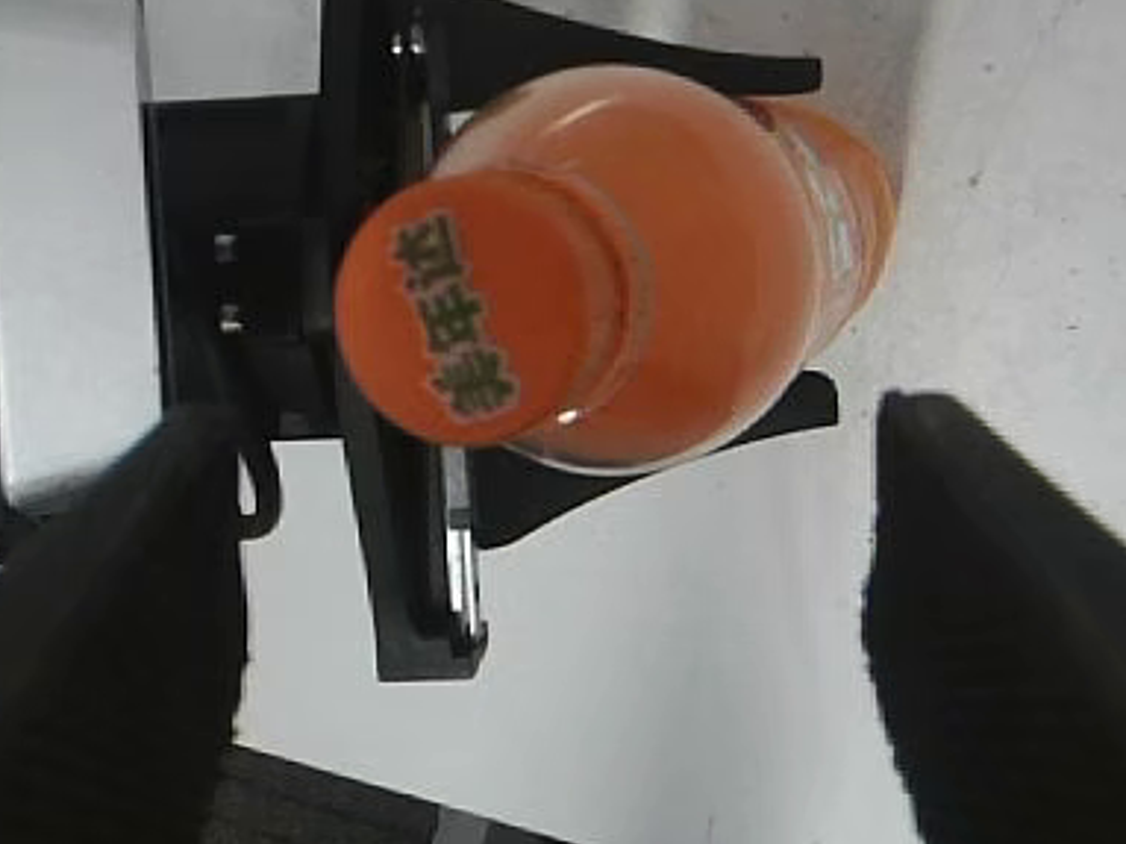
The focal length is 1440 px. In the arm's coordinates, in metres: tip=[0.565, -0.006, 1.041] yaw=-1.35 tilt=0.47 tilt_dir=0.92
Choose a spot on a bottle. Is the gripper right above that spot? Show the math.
Bottle: at (610, 277)
Where the gripper would land: (693, 391)
Error right in the picture ≈ -0.005 m
Error up in the picture ≈ 0.015 m
Picture right, in the arm's axes = (cos(yaw), sin(yaw)) = (cos(-1.35), sin(-1.35)) = (0.219, -0.976)
Picture up, in the arm's axes = (-sin(yaw), cos(yaw)) = (0.976, 0.219)
Move = error right * picture right + error up * picture up = -0.005 * (0.219, -0.976) + 0.015 * (0.976, 0.219) = (0.014, 0.008) m
Goal = tip + move = (0.565, -0.006) + (0.014, 0.008) = (0.579, 0.002) m
Length of the move = sqrt(0.014^2 + 0.008^2) = 0.016 m
Lined up (within 0.02 m)? 0.016 < 0.02, so yes
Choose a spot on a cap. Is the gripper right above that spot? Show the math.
Cap: at (480, 307)
Where the gripper would land: (693, 391)
Error right in the picture ≈ -0.015 m
Error up in the picture ≈ 0.014 m
Picture right, in the arm's axes = (cos(yaw), sin(yaw)) = (cos(-1.35), sin(-1.35)) = (0.219, -0.976)
Picture up, in the arm's axes = (-sin(yaw), cos(yaw)) = (0.976, 0.219)
Move = error right * picture right + error up * picture up = -0.015 * (0.219, -0.976) + 0.014 * (0.976, 0.219) = (0.010, 0.018) m
Goal = tip + move = (0.565, -0.006) + (0.010, 0.018) = (0.575, 0.012) m
Length of the move = sqrt(0.010^2 + 0.018^2) = 0.021 m
Lined up (within 0.02 m)? 0.021 >= 0.02, so no
